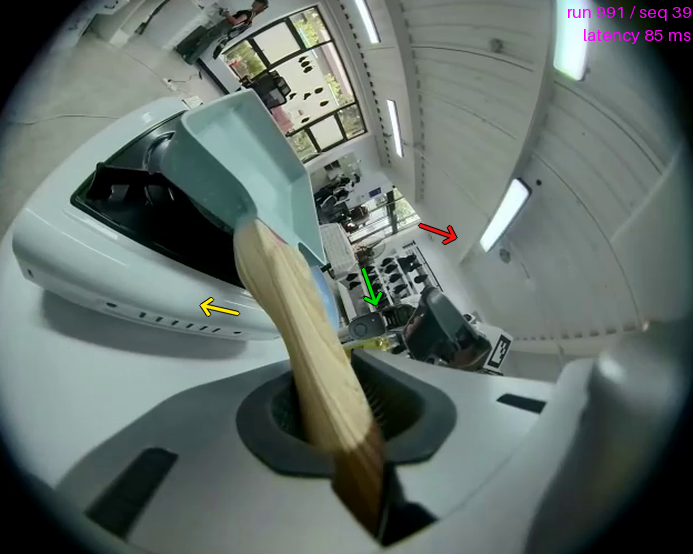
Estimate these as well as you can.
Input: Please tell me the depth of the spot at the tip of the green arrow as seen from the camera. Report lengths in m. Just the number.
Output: 3.33
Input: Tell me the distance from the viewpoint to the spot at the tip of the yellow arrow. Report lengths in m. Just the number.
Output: 0.11
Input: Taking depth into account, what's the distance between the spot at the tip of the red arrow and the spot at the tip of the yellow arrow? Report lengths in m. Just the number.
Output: 4.38
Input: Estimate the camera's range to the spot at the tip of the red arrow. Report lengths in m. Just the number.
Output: 3.47
